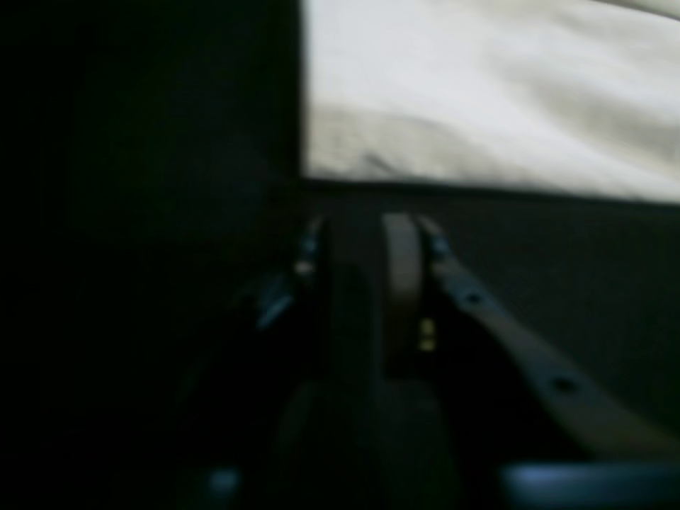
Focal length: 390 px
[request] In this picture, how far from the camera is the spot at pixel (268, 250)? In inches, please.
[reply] 5.7 inches
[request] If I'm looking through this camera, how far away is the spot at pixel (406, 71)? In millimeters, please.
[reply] 154 millimeters
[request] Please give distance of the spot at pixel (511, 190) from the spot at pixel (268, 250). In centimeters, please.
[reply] 9.5 centimeters
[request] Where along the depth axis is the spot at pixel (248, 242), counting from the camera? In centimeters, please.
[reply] 14.6 centimeters
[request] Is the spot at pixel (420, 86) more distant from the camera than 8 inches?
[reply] no
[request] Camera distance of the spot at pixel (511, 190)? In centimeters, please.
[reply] 14.3 centimeters
